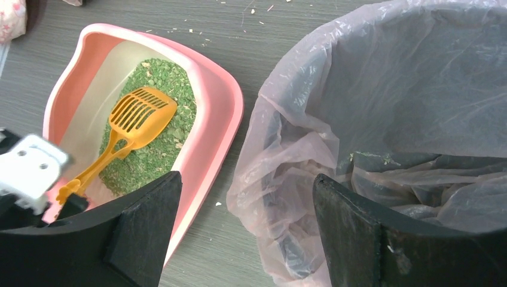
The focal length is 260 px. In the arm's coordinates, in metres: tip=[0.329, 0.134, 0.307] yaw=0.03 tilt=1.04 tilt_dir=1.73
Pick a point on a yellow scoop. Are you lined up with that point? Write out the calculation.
Yellow scoop: pixel (128, 128)
Where the gripper would land, going straight down: (253, 178)
Gap right in the image ~ -0.244 m
Gap up in the image ~ 0.088 m
Image right, in the arm's axes = (cos(yaw), sin(yaw)) = (cos(0.03), sin(0.03)) = (1.000, 0.030)
Image up, in the arm's axes = (-sin(yaw), cos(yaw)) = (-0.030, 1.000)
Move = gap right * image right + gap up * image up = -0.244 * (1.000, 0.030) + 0.088 * (-0.030, 1.000) = (-0.247, 0.081) m
Target = tip + move = (0.329, 0.134) + (-0.247, 0.081) = (0.082, 0.215) m
Distance to move = sqrt((-0.247)**2 + 0.081**2) = 0.260 m
Lined up (within 0.02 m)? 0.260 >= 0.02, so no
